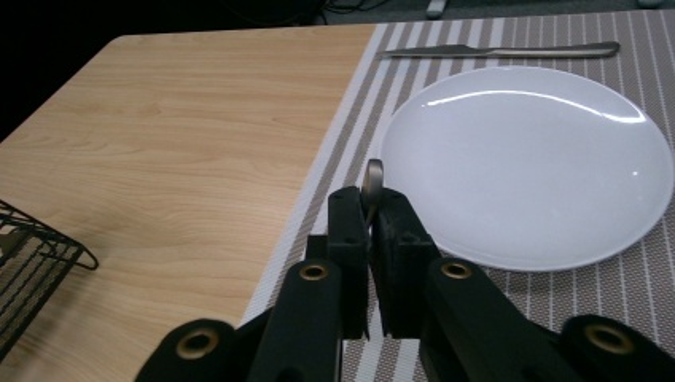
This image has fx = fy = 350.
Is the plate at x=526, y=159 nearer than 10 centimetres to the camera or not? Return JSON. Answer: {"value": false}
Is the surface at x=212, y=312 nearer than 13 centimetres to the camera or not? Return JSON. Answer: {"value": false}
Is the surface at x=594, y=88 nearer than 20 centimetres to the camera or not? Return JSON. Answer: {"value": false}
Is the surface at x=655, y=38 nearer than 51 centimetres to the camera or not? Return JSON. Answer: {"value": true}
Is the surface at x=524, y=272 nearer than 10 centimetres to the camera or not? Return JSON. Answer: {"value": false}
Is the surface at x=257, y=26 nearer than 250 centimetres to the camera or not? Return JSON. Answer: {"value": true}
